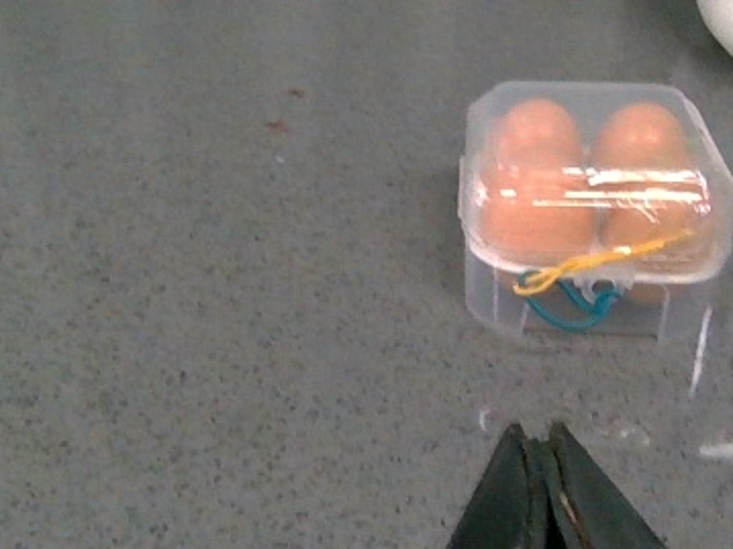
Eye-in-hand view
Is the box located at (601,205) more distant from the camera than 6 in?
yes
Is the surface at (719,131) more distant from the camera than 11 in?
yes
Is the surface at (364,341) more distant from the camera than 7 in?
yes
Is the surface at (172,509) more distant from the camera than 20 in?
no
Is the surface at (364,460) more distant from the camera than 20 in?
no
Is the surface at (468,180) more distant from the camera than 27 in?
no
